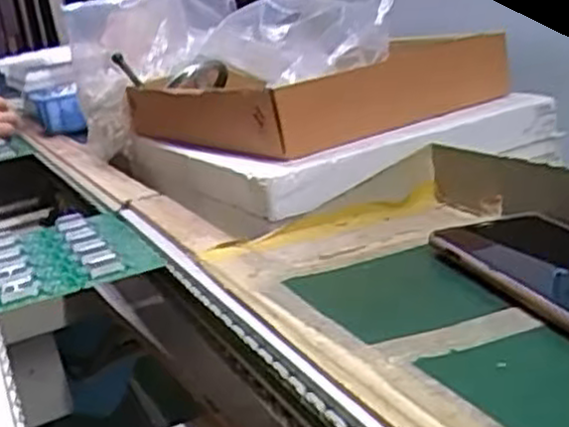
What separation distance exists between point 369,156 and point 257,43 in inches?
10.55

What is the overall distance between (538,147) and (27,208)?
81.8cm

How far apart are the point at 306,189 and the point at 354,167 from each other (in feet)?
0.134

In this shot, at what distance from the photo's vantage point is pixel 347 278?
45.6 centimetres

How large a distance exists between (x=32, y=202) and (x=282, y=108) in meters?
0.707

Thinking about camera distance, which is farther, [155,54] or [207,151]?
[155,54]

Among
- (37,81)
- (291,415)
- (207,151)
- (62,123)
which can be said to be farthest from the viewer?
(37,81)

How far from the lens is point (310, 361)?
365 millimetres

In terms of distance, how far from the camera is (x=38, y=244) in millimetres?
688

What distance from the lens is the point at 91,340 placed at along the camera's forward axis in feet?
3.630

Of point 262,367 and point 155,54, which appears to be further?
point 155,54

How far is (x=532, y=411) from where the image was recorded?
0.354 metres

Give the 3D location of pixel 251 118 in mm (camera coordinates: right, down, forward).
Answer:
(-28, -82, 666)

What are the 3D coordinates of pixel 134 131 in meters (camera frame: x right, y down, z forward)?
(-0.187, -0.102, 0.955)

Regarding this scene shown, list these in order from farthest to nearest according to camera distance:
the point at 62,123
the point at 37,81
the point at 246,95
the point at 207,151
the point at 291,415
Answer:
the point at 37,81 → the point at 62,123 → the point at 207,151 → the point at 246,95 → the point at 291,415

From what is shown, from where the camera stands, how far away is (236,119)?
68.0cm

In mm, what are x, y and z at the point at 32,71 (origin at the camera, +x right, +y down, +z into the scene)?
(-522, -293, 1581)

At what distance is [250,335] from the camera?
423mm

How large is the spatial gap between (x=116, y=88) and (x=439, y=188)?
0.529 metres

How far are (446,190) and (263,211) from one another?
0.138 meters

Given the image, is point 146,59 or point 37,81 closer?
point 146,59

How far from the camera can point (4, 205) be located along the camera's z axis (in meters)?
1.224

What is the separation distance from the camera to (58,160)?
115.1cm
